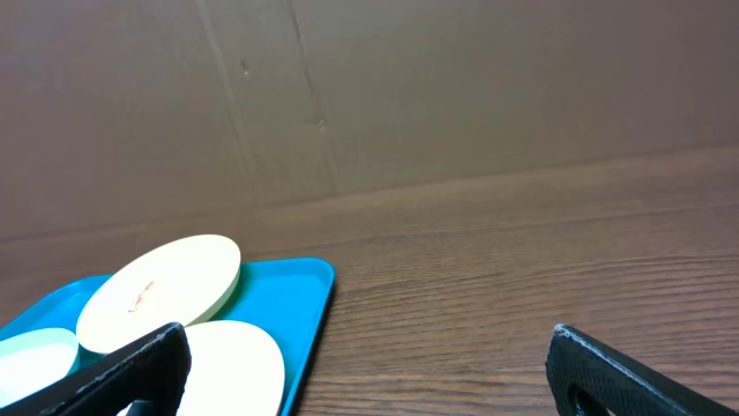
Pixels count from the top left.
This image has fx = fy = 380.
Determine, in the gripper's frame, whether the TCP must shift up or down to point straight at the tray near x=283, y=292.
Down.

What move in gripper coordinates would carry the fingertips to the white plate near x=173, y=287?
Left 24.4 cm, down 21.5 cm, forward 31.0 cm.

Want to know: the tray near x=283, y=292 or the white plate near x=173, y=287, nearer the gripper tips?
The tray.

